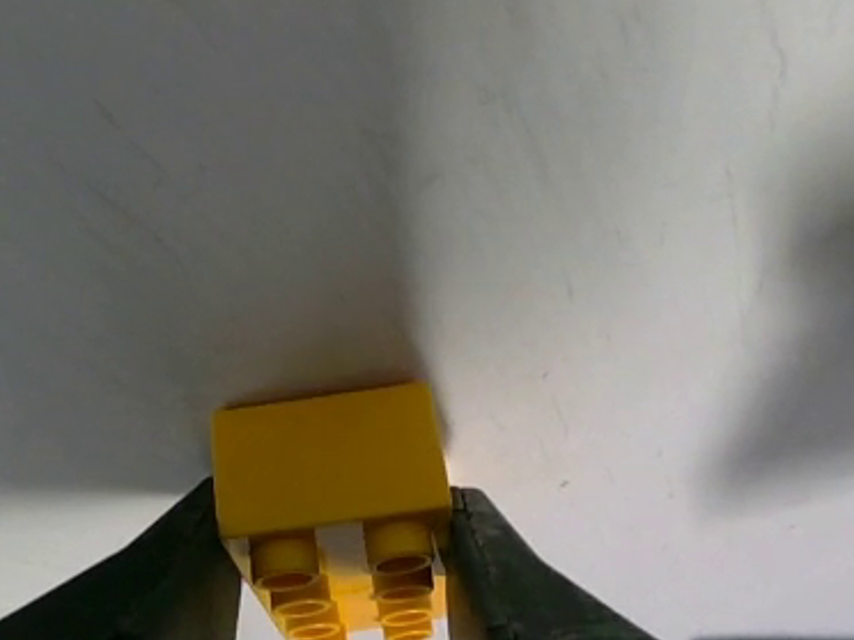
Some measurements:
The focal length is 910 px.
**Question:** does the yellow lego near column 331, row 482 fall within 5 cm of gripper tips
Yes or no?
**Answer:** Yes

